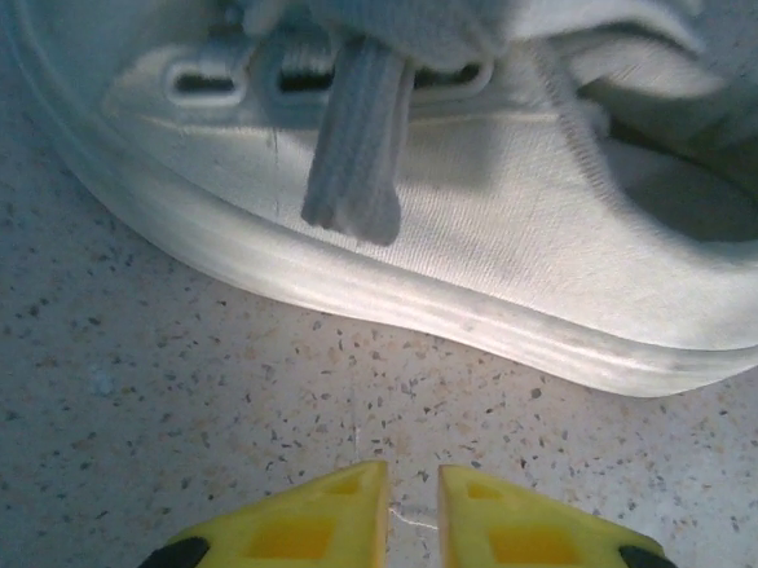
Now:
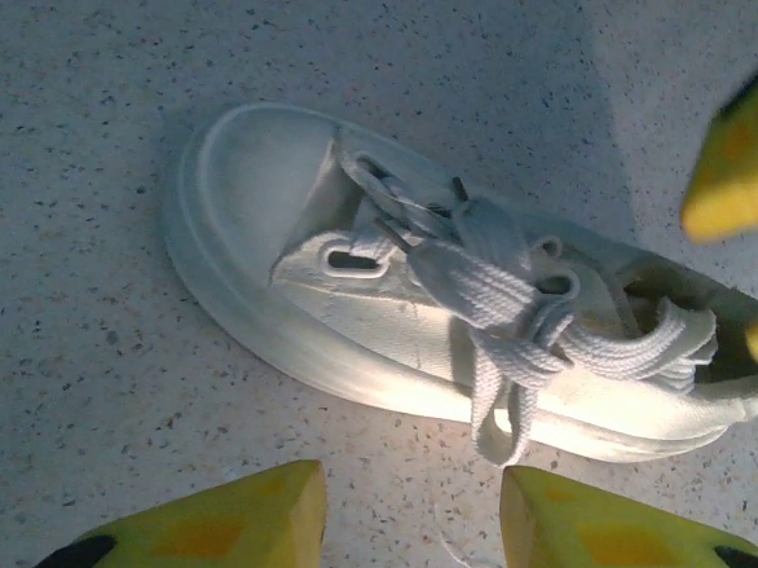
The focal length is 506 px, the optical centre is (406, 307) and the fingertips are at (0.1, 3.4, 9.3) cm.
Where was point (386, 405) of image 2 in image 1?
[299, 300]
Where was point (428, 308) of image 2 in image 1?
[298, 138]
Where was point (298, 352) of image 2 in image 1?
[155, 214]
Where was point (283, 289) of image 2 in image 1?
[118, 123]
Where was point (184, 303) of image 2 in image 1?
[64, 176]
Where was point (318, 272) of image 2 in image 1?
[162, 100]
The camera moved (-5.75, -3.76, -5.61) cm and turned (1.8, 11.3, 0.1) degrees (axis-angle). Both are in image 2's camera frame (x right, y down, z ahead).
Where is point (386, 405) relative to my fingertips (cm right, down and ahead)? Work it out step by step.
In image 1: (299, 300)
Lens distortion: small
Without the rotation = (299, 300) rotated by (-1.8, -11.3, -0.1) degrees = (189, 316)
Parallax in x = 189 − 386 = -197 px
Pixels from centre = 189 − 406 = -217 px
Depth = (focal length × move right − pixels from centre × move ahead) / parallax = (506 × (-5.75) − (-217) × (-5.61)) / (-197) = (-2909.5 − 1217.37) / (-197) = -4126.87 / (-197) = 20.9 cm
Right of the camera = (x − centre x) × depth / focal length = (386 − 406) × 20.9 / 506 = -0.8 cm
Down from the camera = (y − centre y) × depth / focal length = (405 − 307) × 20.9 / 506 = 4.0 cm
From the fingertips = (right, down, depth) − fingertips = (-0.8, 4.0, 20.9) − (0.1, 3.4, 9.3) = (-0.9, 0.6, 11.6) cm
Would closing now pinch that exact spot? no
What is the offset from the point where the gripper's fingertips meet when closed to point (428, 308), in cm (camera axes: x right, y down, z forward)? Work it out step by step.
In image 1: (298, 138)
Lens distortion: small
Without the rotation = (298, 138) rotated by (-1.8, -11.3, -0.1) degrees = (189, 146)
Parallax in x = 189 − 428 = -239 px
Pixels from centre = 189 − 406 = -217 px
Depth = (focal length × move right − pixels from centre × move ahead) / parallax = (506 × (-5.75) − (-217) × (-5.61)) / (-239) = (-2909.5 − 1217.37) / (-239) = -4126.87 / (-239) = 17.3 cm
Right of the camera = (x − centre x) × depth / focal length = (428 − 406) × 17.3 / 506 = 0.8 cm
Down from the camera = (y − centre y) × depth / focal length = (308 − 307) × 17.3 / 506 = 0.0 cm
From the fingertips = (right, down, depth) − fingertips = (0.8, 0.0, 17.3) − (0.1, 3.4, 9.3) = (0.7, -3.4, 8.0) cm
Would closing now pinch that exact spot? no
